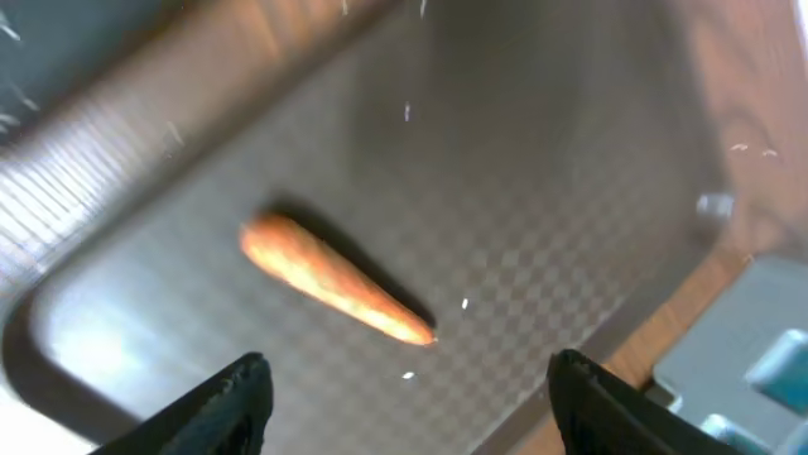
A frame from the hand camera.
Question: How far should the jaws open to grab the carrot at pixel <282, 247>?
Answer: Around 25 mm across.

